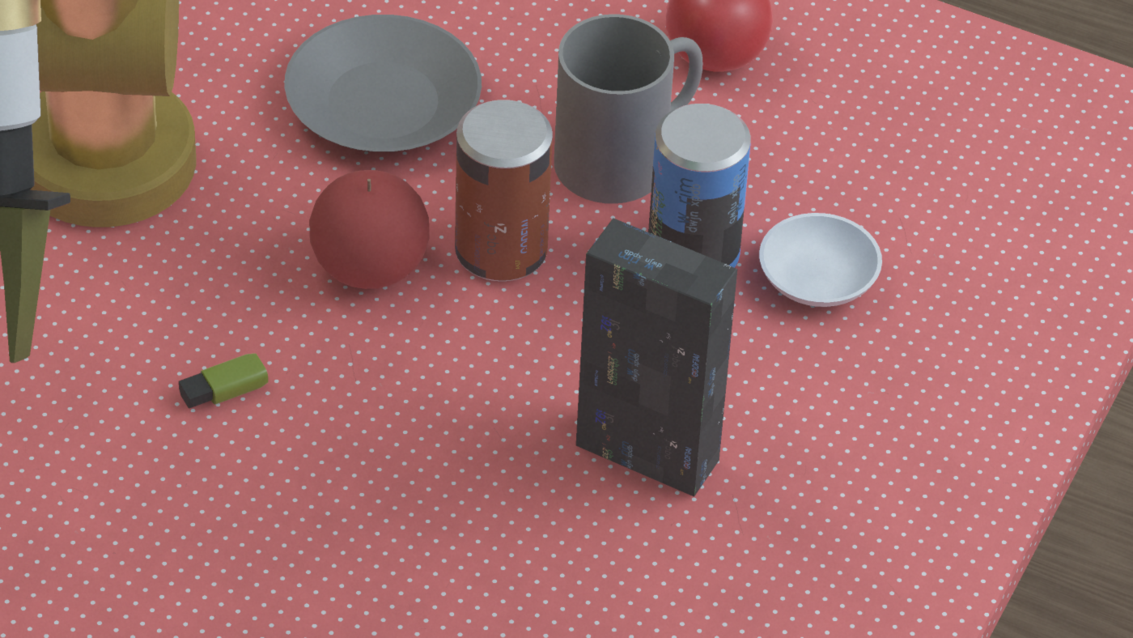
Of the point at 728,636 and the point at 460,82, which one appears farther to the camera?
the point at 460,82

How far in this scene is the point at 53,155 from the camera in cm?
273.2

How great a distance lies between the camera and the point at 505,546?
254.9 cm

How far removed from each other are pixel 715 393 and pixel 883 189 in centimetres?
31.9

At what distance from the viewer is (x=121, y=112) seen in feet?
8.827

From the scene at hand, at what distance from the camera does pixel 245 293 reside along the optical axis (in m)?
2.696

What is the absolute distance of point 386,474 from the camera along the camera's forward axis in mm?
2588

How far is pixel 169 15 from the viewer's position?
104.42 inches

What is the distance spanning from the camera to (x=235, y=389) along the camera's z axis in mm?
2621

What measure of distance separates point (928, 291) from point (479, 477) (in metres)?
0.364

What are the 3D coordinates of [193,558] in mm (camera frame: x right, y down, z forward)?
(-246, 158, 2534)

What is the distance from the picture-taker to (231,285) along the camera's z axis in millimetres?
2701

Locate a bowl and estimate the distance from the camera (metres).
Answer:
(820, 259), 2.731 metres

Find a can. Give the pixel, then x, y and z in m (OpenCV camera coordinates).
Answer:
(701,180), at (0.092, -0.095, 2.634)

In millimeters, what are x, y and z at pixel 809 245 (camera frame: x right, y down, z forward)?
(173, -52, 2738)

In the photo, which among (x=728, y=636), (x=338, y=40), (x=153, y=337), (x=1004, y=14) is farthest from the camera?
(x=1004, y=14)

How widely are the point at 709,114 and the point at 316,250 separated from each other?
0.289 metres

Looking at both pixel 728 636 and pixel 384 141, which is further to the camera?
pixel 384 141

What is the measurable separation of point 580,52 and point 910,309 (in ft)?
0.984
